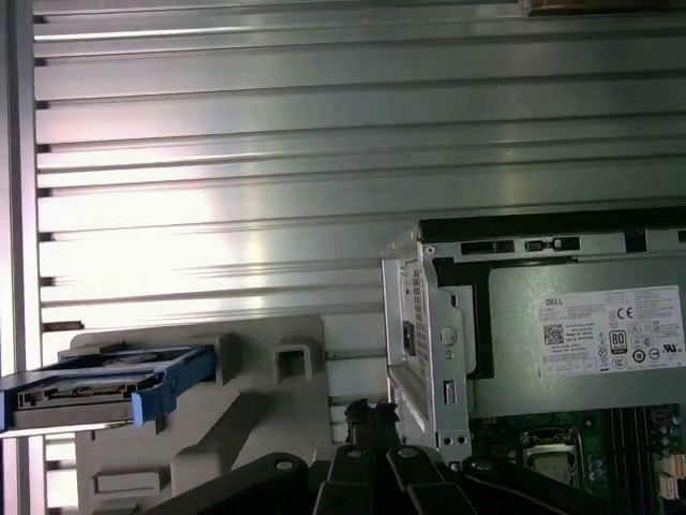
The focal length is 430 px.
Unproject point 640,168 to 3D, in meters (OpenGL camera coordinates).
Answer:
(0.273, 0.086, -0.385)

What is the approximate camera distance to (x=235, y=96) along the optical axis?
38.0 cm

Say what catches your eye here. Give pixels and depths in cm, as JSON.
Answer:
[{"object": "grey-black metal disk", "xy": [101, 386], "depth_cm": 22.0}]

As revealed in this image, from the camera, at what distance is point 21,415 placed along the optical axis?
21.3cm

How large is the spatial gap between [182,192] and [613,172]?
1.282 feet

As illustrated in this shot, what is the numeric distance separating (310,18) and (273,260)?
223 mm

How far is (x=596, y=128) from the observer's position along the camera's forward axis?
1.266 feet

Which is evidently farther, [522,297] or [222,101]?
[222,101]

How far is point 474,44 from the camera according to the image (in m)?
0.387

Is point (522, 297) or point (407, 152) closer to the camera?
point (522, 297)

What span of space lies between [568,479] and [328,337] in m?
0.233

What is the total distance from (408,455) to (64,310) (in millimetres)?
365

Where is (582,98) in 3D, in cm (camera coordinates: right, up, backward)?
(22.1, 15.2, -38.7)

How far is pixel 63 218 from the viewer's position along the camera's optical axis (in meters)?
0.372

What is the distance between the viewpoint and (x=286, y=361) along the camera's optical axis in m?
0.338

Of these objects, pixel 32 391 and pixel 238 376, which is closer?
pixel 32 391

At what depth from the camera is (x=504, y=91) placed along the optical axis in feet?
1.264

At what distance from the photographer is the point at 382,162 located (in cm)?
38.0
